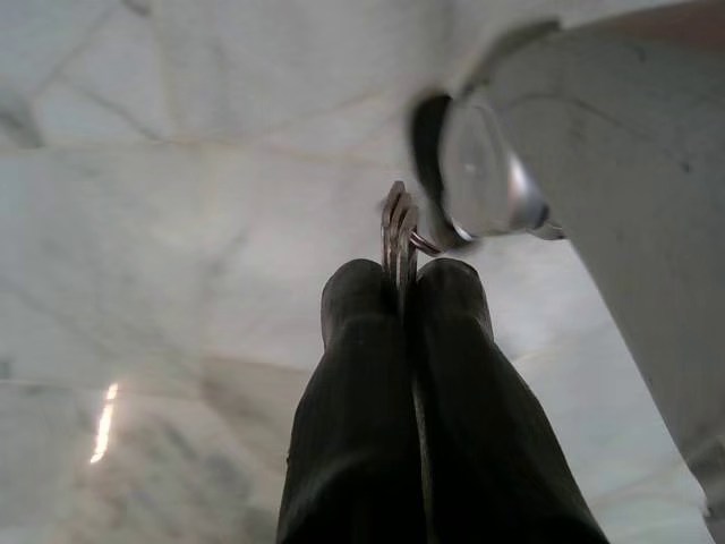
Question: Need depth of the spot at pixel column 404, row 116 from the camera.
Answer: Around 56.2 centimetres

Question: Say how far the spot at pixel column 35, row 434 is from the spot at pixel column 231, row 525.
Answer: Around 40.9 centimetres

Question: the depth at the spot at pixel column 35, row 434?
Answer: Around 84.9 centimetres

Question: At what distance from the camera does the spot at pixel column 436, row 24 appear?
Answer: Around 52.8 centimetres

Question: Estimate the camera's range to the spot at pixel column 22, row 299.
Answer: Around 77.7 centimetres

